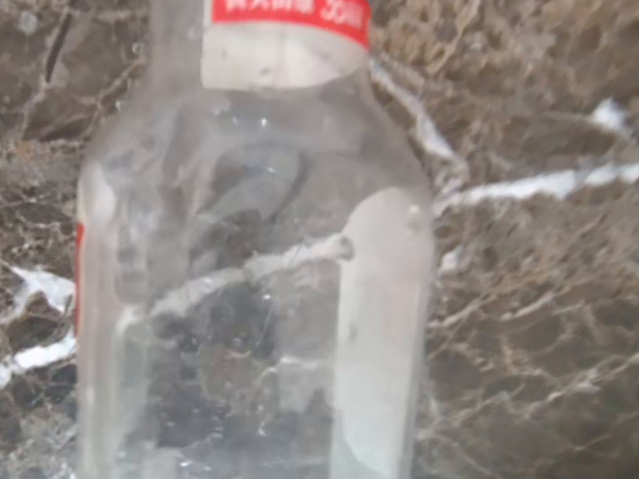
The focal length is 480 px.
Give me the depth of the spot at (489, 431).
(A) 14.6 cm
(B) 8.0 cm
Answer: A
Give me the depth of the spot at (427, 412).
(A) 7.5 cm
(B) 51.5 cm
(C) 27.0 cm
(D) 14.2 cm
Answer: D
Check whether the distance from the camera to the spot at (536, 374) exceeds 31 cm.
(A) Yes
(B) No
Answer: B
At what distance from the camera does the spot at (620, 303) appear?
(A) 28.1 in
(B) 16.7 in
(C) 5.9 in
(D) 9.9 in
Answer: C
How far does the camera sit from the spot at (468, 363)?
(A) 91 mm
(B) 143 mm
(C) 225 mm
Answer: B
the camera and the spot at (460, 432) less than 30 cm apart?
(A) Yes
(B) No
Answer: A
